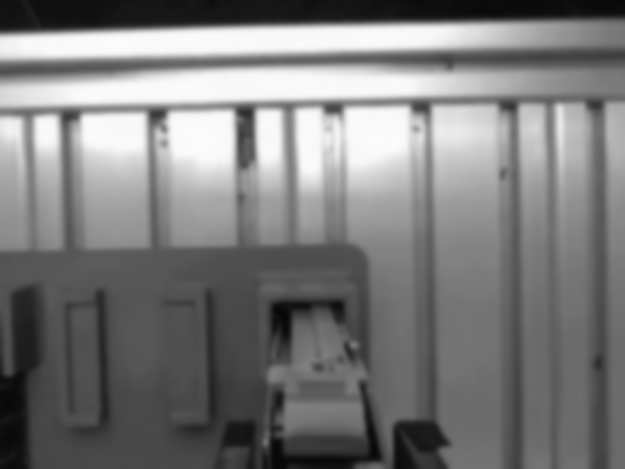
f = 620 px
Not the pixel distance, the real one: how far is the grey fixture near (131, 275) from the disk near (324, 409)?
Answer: About 16.1 centimetres.
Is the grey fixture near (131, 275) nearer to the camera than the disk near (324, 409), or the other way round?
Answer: The disk.
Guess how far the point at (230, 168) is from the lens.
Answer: About 27.8 centimetres.
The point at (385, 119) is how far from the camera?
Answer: About 27.9 centimetres.
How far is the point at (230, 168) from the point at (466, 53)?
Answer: About 12.0 centimetres.
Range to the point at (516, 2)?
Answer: About 111.5 centimetres.
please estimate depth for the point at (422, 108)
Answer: About 28.3 centimetres.
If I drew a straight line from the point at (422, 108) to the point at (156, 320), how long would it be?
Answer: About 15.4 centimetres.
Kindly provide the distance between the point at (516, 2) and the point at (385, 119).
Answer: About 97.6 centimetres.
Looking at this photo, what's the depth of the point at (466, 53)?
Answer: About 27.9 centimetres.
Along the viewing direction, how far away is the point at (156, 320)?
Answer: About 27.1 centimetres.
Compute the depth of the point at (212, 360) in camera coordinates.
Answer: About 27.2 centimetres.
